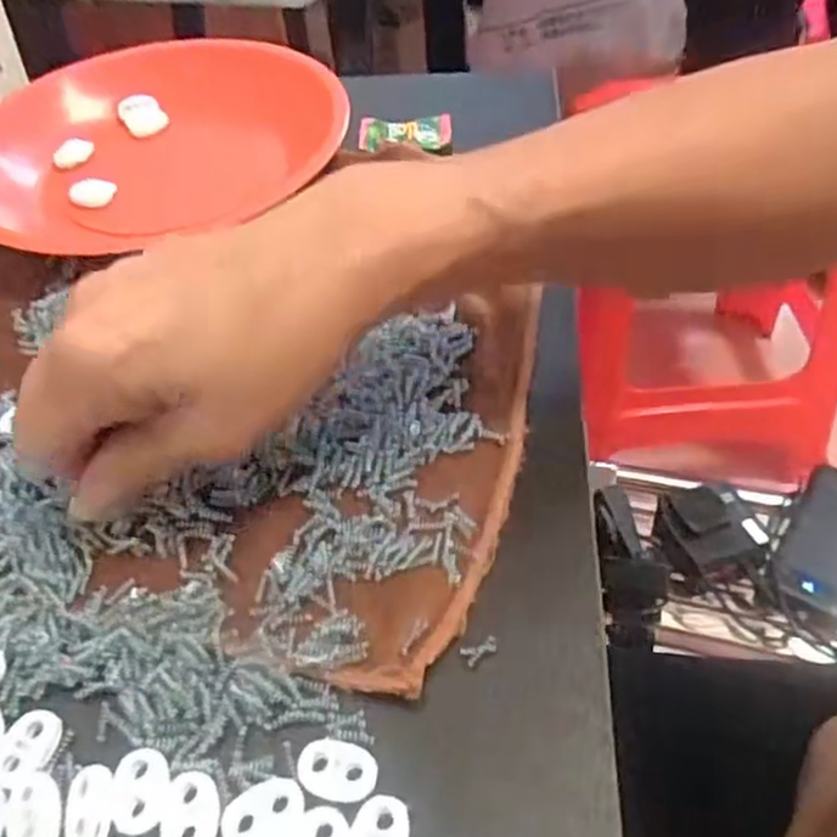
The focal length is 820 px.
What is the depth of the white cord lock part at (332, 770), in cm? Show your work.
Edges: (296, 769), (378, 770)
Real size: about 2.3 cm
Size in pixels = sqrt((378 - 296)^2 + (770 - 769)^2) = 82 px
Depth = focal length * real size / size in pixels = 820 * 2.3 / 82 = 23.0 cm
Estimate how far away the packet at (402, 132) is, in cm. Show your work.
Edges: (358, 134), (452, 134)
Real size: about 5.1 cm
Size in pixels = 452 - 358 = 94 px
Depth = focal length * real size / size in pixels = 820 * 5.1 / 94 = 44.5 cm
